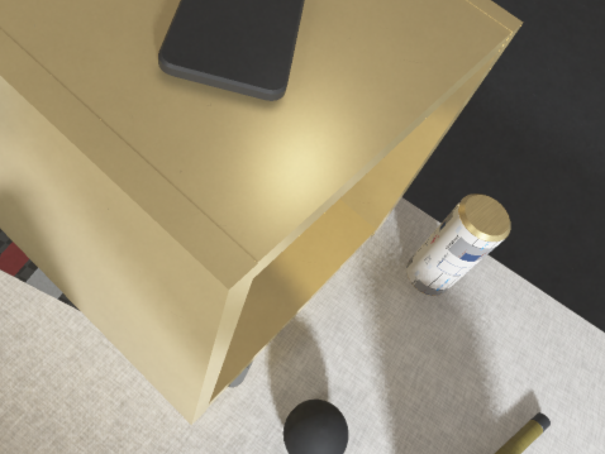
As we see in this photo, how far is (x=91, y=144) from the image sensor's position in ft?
0.783

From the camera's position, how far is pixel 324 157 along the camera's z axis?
10.51 inches

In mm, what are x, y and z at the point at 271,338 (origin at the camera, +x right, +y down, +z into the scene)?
(-29, 106, 505)

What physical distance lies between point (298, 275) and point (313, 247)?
38 millimetres

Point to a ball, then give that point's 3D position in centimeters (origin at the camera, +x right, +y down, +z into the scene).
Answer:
(315, 434), at (1.1, 16.9, 43.4)

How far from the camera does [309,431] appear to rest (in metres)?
0.435

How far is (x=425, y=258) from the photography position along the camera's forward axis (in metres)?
0.551

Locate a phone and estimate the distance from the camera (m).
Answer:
[239,14], 0.295 m

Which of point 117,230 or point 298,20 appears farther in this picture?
point 298,20

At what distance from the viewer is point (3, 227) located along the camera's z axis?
501 mm

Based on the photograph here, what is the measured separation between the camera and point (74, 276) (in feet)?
1.367

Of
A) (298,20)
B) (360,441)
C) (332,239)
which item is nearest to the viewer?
(298,20)

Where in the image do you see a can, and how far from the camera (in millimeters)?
[458, 244], 500 millimeters

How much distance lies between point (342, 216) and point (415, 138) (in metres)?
0.148

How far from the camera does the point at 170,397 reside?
0.455 m

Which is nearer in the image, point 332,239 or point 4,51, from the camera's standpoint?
point 4,51

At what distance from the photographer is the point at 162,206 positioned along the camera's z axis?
0.758 feet

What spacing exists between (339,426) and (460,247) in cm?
19.8

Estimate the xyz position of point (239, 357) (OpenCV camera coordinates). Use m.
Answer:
(-0.058, 0.120, 0.489)
